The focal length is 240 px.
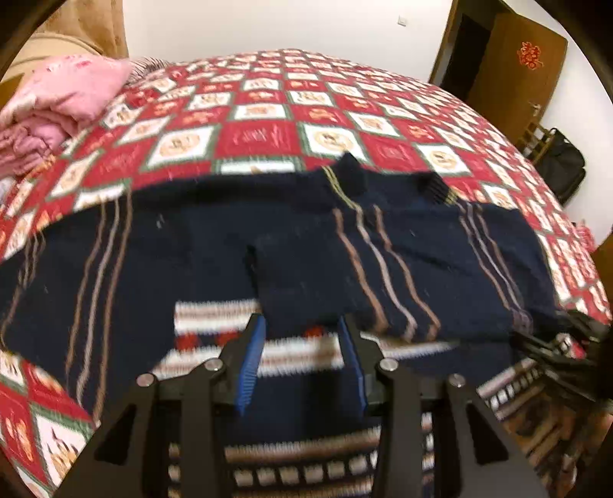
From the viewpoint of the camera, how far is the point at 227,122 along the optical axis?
263 millimetres

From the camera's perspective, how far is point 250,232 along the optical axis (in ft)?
0.528

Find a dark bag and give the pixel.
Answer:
[563, 168]

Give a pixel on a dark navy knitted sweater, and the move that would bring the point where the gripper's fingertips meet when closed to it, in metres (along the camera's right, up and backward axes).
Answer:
(215, 252), offset (-0.057, 0.040, -0.017)

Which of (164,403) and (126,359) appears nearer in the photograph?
(164,403)

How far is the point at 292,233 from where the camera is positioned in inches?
6.31

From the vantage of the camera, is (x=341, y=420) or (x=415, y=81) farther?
(x=415, y=81)

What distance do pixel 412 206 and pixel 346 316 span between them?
14.5 centimetres

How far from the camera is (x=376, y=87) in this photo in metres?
0.482

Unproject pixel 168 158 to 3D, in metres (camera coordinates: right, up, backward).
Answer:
(-0.148, 0.114, -0.212)

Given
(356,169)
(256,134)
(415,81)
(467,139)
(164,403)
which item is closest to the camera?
(164,403)

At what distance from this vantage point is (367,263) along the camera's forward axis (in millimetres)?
153

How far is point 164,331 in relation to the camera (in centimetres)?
11.7

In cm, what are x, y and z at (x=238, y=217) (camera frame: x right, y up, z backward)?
(-4.6, 3.2, -16.6)

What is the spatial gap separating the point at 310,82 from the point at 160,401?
1.922ft

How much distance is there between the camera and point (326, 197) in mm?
185

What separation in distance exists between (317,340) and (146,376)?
90mm

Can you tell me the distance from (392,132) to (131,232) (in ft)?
1.220

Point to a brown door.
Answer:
(513, 77)

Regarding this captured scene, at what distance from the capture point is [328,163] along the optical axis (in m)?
0.228
